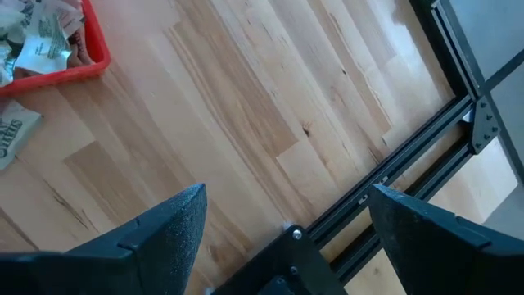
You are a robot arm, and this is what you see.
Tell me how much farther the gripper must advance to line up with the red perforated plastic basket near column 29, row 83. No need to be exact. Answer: 3 in
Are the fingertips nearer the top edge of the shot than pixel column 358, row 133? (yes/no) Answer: No
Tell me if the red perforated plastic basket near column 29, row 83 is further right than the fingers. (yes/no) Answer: No
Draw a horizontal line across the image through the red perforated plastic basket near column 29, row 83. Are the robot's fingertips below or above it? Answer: Below
